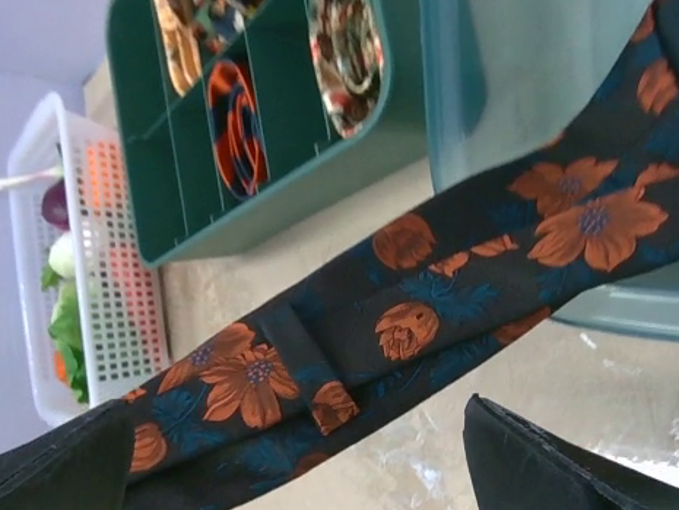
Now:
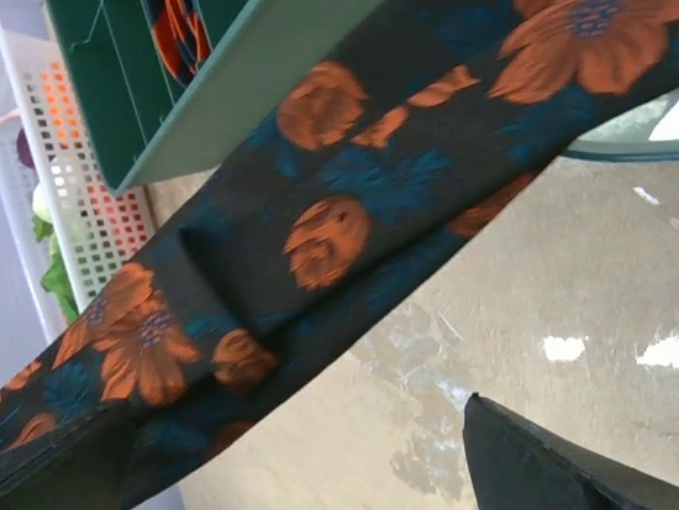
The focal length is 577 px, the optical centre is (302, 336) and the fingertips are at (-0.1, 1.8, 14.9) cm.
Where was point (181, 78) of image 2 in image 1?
[235, 188]
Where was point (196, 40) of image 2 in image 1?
[252, 162]
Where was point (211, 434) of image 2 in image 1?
[294, 460]
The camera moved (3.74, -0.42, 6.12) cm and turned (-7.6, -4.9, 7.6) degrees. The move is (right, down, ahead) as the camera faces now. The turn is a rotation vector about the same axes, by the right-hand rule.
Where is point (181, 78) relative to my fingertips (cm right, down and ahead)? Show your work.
In image 1: (235, 188)
Lens distortion: small
Corrected for the turn = (235, 188) rotated by (7.6, 4.9, -7.6) degrees = (258, 112)
Disparity in x = 258 - 181 = 77 px
Pixels from centre = 258 - 302 = -44 px
Depth = (focal length × move right - pixels from centre × move ahead) / disparity = (577 × 3.74 - (-44) × 6.12) / 77 = (2157.98 - (-269.28)) / 77 = 2427.26 / 77 = 31.5 cm
Right of the camera ≈ -6.7 cm
Down from the camera ≈ -14.3 cm
From the fingertips = (right, down, depth) - fingertips = (-6.7, -14.3, 31.5) - (-0.1, 1.8, 14.9) = (-6.6, -16.1, 16.6) cm
Would closing now pinch that exact spot? no
